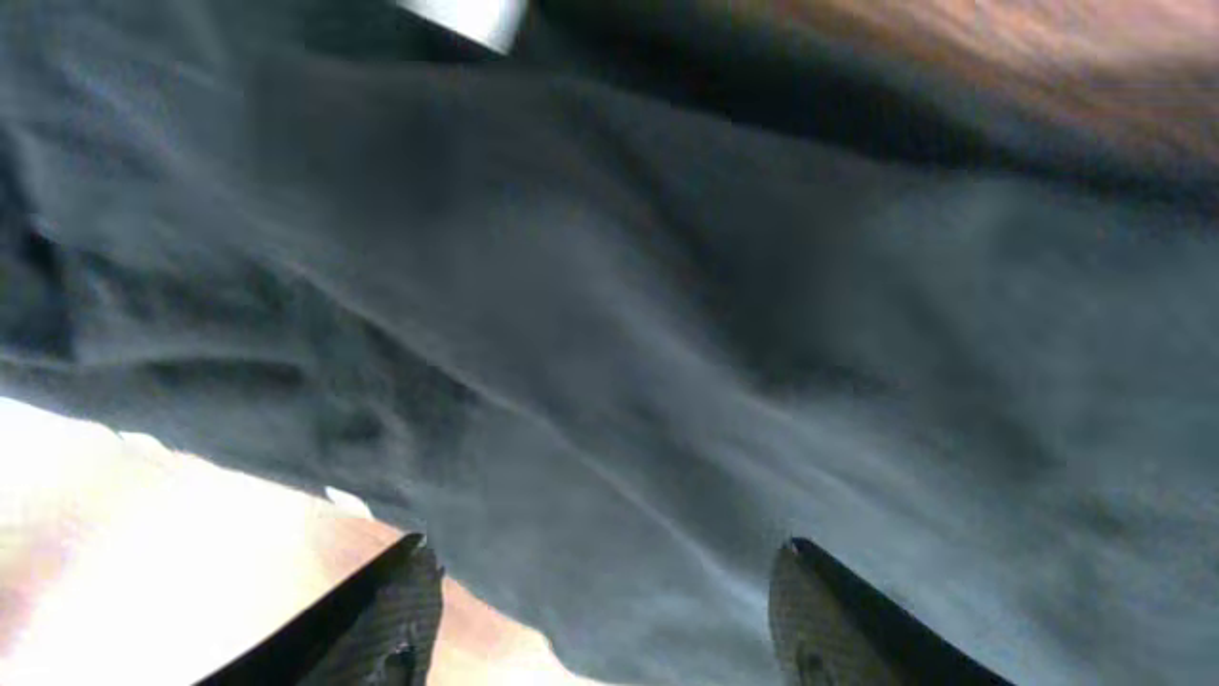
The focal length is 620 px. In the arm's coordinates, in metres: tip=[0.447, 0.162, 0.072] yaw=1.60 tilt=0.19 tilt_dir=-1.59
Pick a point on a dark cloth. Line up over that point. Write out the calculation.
Dark cloth: at (661, 298)
Going straight down, the gripper lands at: (658, 367)
Gap right in the picture ≈ 0.001 m
Gap up in the picture ≈ 0.020 m
Picture right, in the arm's axes = (cos(yaw), sin(yaw)) = (cos(1.60), sin(1.60)) = (-0.029, 1.000)
Picture up, in the arm's axes = (-sin(yaw), cos(yaw)) = (-1.000, -0.029)
Move = gap right × picture right + gap up × picture up = 0.001 × (-0.029, 1.000) + 0.020 × (-1.000, -0.029) = (-0.020, 0.000) m
Target = tip + move = (0.447, 0.162) + (-0.020, 0.000) = (0.427, 0.162) m
Length of the move = √((-0.020)² + 0.000²) = 0.02000 m
Lined up before the move (within 0.02 m)? 0.02000 ≥ 0.02, so no
